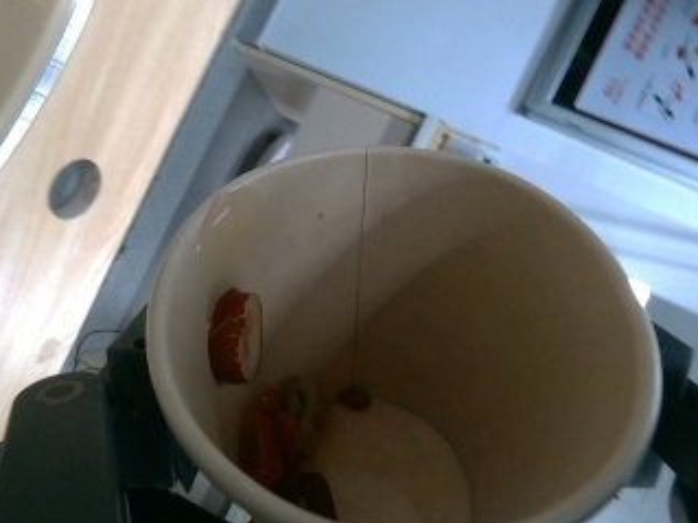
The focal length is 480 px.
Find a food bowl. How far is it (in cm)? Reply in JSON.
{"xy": [443, 289], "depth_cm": 12.0}
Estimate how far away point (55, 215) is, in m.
0.36
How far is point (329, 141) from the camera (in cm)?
150.7
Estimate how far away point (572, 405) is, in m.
0.08
